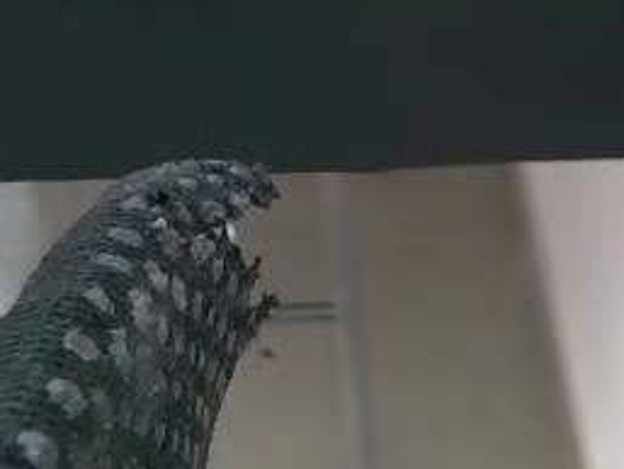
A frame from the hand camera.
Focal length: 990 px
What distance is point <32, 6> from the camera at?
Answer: It's roughly 31.9 cm from the lens.
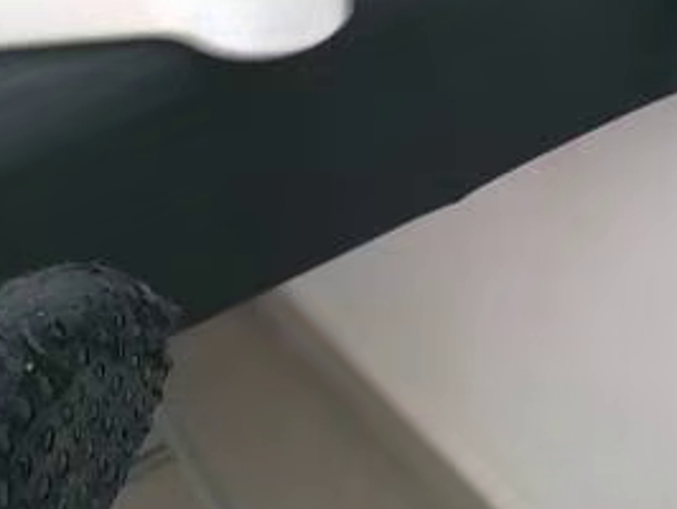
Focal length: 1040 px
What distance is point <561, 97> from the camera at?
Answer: It's roughly 40.5 cm from the lens.
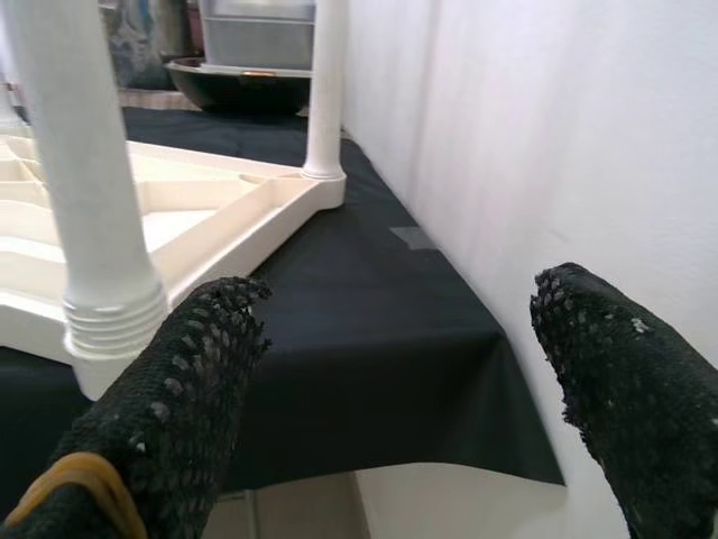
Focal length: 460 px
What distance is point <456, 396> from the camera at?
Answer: It's roughly 34.6 cm from the lens.
